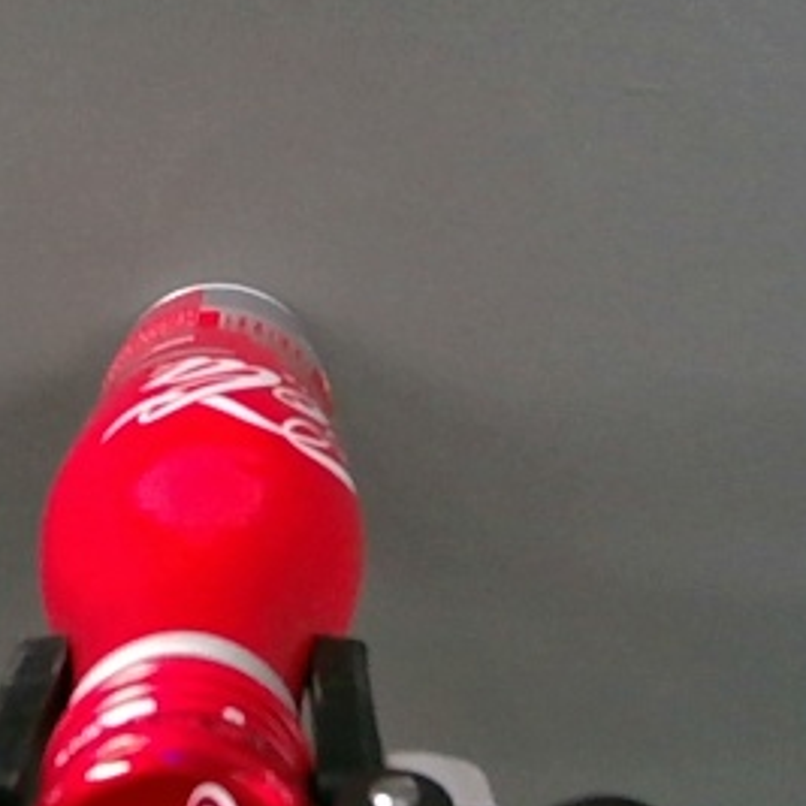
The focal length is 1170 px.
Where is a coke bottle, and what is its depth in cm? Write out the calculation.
Location: (206, 526)
Opposite edges: (54, 628), (311, 638)
Apparent span = sqrt((311 - 54)**2 + (638 - 628)**2) = 257 px
Physical span ~ 3.5 cm
Distance = focal length * physical span / apparent span = 1170 * 3.5 / 257 = 15.9 cm
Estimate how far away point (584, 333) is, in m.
0.289
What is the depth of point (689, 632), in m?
0.304
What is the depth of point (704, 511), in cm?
29.9
